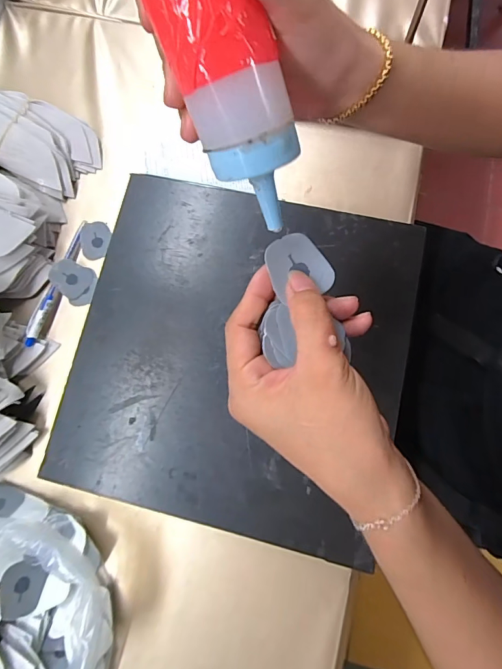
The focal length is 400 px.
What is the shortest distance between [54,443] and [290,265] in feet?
0.970

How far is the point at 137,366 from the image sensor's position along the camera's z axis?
389 mm

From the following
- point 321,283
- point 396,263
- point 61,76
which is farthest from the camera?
point 61,76

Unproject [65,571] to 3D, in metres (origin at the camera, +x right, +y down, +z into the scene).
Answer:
(-0.140, 0.173, 0.344)

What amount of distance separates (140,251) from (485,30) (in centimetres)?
144.5

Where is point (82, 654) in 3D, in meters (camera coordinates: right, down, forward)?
(-0.122, 0.226, 0.341)

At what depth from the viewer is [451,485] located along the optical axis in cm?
42.8

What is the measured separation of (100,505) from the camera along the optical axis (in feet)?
1.348

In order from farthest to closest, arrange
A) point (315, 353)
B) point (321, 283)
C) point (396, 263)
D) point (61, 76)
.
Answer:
1. point (61, 76)
2. point (396, 263)
3. point (321, 283)
4. point (315, 353)

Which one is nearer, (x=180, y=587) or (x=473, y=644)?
(x=473, y=644)

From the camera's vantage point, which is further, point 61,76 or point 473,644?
point 61,76

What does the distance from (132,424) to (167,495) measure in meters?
0.068

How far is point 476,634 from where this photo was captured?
226 millimetres

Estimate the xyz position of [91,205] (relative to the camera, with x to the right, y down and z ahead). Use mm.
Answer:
(-175, -145, 423)

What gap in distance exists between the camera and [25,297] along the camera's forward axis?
42.4 cm

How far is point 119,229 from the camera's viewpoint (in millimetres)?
402

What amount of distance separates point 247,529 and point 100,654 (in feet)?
0.500

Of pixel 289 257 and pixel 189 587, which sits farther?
pixel 189 587

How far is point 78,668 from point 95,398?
18.9 centimetres

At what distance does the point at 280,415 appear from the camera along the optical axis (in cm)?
19.9

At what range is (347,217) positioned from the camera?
14.73 inches

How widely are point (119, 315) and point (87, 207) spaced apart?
0.434ft

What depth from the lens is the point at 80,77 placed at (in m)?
0.435
